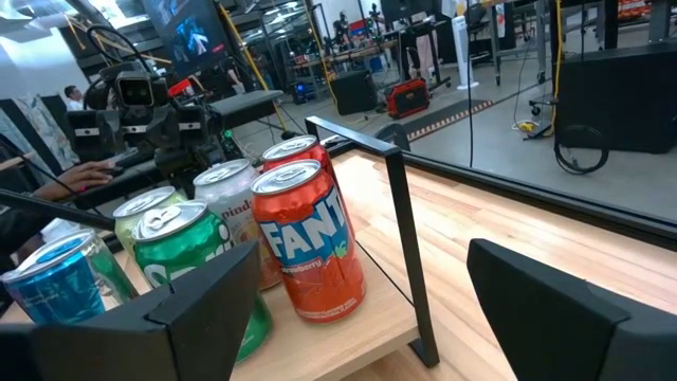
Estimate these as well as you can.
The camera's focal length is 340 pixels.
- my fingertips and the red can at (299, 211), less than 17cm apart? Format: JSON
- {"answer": true}
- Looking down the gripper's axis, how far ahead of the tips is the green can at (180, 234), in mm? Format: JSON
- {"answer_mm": 102}
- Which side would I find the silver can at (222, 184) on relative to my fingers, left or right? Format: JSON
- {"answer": "left"}
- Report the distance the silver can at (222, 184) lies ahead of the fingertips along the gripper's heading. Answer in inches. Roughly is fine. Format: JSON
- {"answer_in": 8}
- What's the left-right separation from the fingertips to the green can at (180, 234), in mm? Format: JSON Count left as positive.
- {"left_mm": 112}
